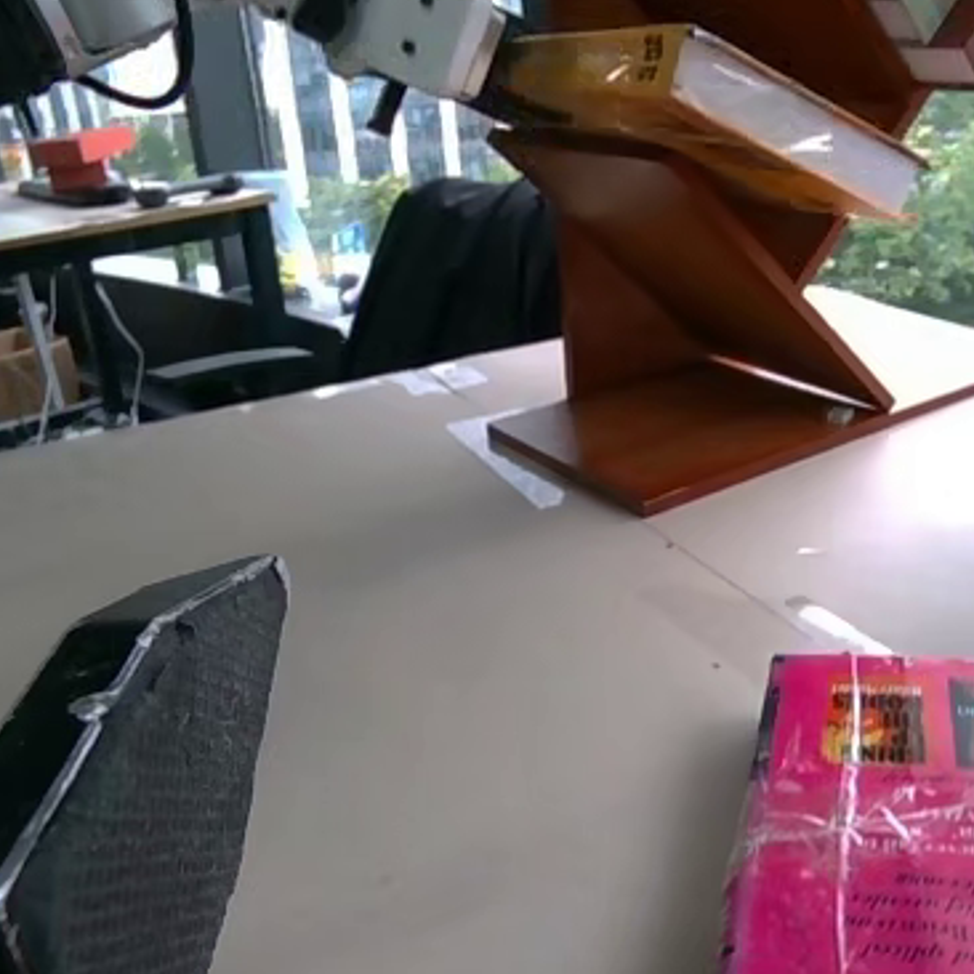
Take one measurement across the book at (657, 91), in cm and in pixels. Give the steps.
Physical span ≈ 20.6 cm
Endpoints: (511, 48), (922, 170)
Span in pixels = √((922 − 511)² + (170 − 48)²) = 429 px
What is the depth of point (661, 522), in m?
0.531
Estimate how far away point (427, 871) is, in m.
0.310
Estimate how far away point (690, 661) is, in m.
0.409
